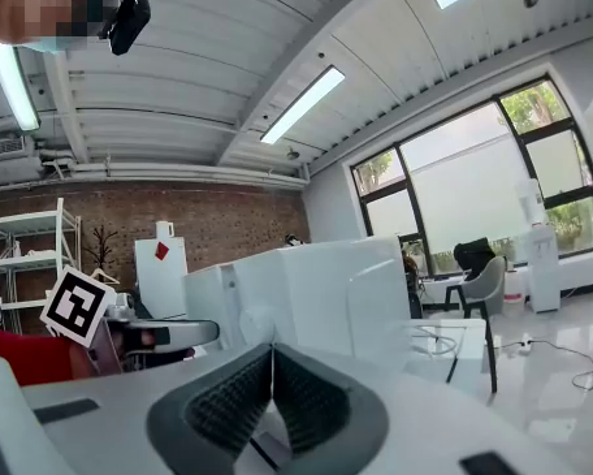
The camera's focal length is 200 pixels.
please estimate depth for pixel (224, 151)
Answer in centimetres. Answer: 249.1 cm from the camera.
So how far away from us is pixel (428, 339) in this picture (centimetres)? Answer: Approximately 40.3 cm.
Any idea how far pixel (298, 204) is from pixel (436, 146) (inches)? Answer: Just about 101.0 in.
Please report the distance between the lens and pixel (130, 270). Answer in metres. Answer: Somewhere near 1.909 m.
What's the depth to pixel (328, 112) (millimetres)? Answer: The camera is 2416 mm from pixel (328, 112).
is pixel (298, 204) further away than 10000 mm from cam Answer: No
